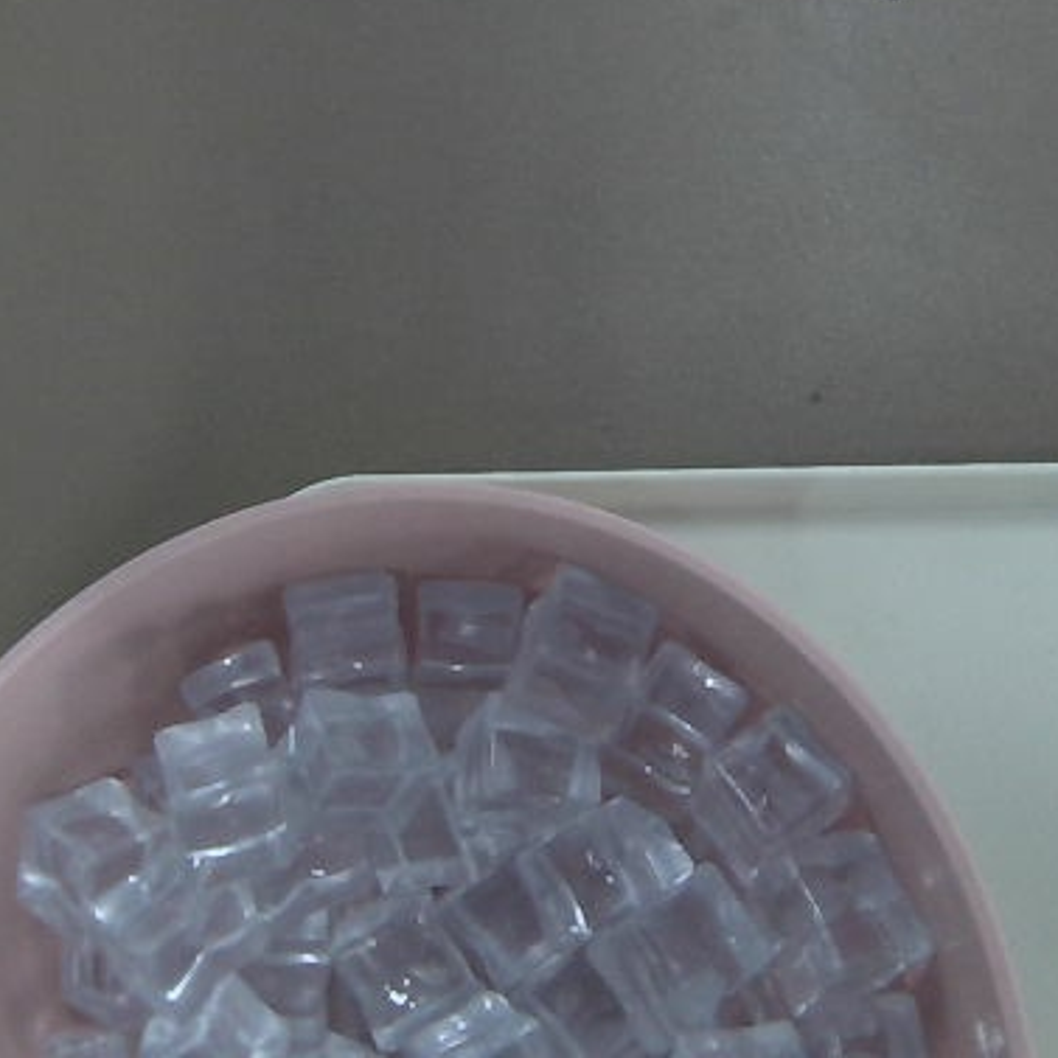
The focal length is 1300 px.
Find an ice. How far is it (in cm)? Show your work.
Position in the image: (349, 644)
Edge pixels: (340, 577), (350, 686)
Apparent size = √((350 − 340)² + (686 − 577)²) = 109 px
Real size ≈ 2.1 cm
Depth = focal length × real size / apparent size = 1300 × 2.1 / 109 = 25.0 cm
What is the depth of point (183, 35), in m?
0.388
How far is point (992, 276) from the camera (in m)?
0.343
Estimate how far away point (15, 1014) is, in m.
0.255
